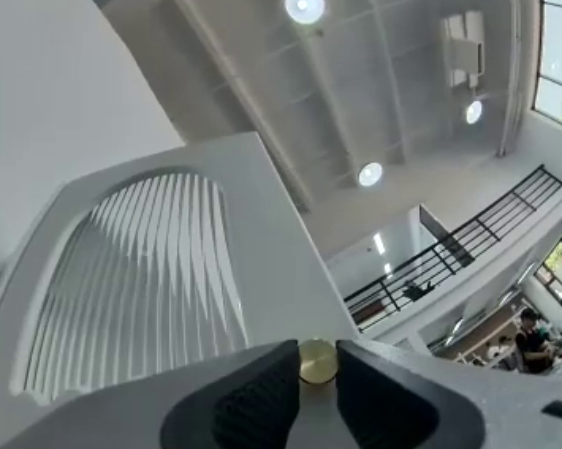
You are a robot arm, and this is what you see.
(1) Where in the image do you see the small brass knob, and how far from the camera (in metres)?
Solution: [317, 364], 0.1 m
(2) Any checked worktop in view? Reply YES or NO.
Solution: NO
